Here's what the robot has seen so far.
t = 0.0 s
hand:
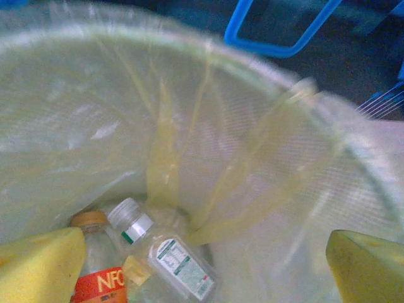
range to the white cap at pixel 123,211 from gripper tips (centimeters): 23.2
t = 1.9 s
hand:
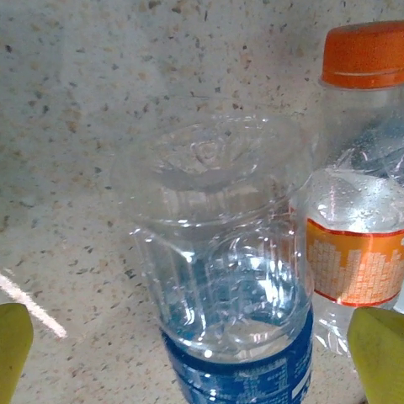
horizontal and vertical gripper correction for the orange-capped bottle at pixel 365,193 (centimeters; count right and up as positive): (+6.6, +2.0)
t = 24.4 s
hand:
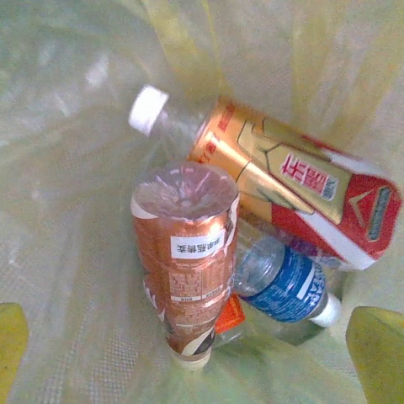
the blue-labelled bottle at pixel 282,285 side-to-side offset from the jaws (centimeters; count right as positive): +7.5
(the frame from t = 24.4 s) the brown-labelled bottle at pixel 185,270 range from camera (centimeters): 16.6
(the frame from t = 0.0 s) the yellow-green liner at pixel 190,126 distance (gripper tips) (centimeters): 12.0
